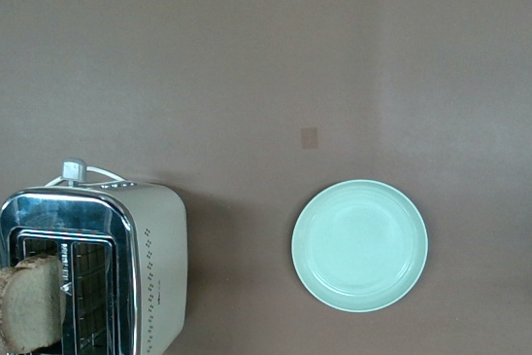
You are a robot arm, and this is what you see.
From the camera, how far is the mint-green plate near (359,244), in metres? roughly 0.569 metres
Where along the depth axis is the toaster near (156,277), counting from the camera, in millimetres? roughly 456 millimetres
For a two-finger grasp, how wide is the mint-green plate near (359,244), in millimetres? roughly 201 millimetres
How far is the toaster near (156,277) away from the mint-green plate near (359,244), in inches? roughly 11.4 inches
